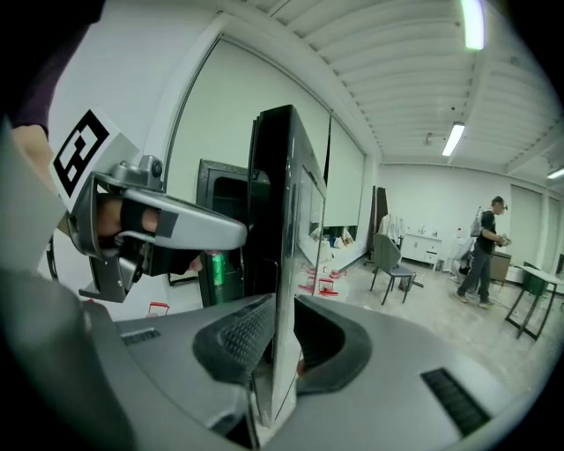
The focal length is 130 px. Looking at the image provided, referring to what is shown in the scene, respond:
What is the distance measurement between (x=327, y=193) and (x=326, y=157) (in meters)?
0.52

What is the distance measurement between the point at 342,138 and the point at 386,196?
70.24 inches

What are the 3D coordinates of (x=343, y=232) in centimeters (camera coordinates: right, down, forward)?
(114.6, 11.1, 249.6)

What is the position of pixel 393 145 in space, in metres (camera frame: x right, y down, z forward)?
(2.704, -2.036, 2.461)

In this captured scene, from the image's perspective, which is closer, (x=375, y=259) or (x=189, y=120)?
(x=189, y=120)

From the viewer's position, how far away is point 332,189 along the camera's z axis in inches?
74.75

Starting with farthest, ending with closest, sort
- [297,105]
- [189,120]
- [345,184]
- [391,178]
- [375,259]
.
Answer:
[391,178]
[345,184]
[375,259]
[297,105]
[189,120]

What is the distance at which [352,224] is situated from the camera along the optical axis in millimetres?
2677

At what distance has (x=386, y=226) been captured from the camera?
2456mm

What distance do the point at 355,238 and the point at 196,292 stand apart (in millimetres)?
3371

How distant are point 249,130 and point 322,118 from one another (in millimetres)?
1237

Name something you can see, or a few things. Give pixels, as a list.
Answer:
- open fridge door (286, 220)
- green can (216, 267)

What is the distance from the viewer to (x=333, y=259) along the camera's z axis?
1.67 m

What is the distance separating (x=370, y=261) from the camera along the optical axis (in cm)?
265.0

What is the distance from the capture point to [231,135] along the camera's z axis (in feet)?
2.70

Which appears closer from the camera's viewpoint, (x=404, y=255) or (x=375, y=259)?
(x=375, y=259)

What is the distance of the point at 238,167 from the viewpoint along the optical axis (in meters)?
0.28

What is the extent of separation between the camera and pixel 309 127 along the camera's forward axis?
1.39 meters
